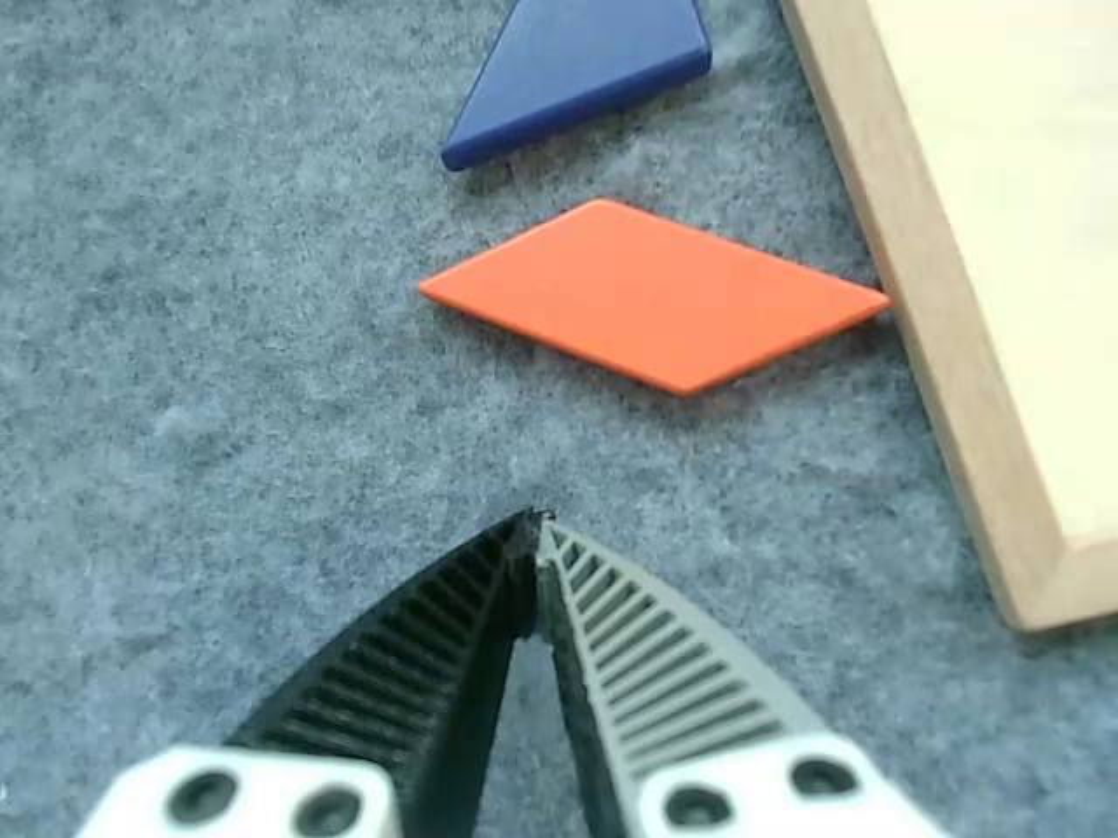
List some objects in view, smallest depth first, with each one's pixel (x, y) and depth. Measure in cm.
- orange parallelogram tile: [669, 306]; 12.3 cm
- wooden tray: [975, 144]; 12.3 cm
- blue triangle tile: [552, 67]; 12.9 cm

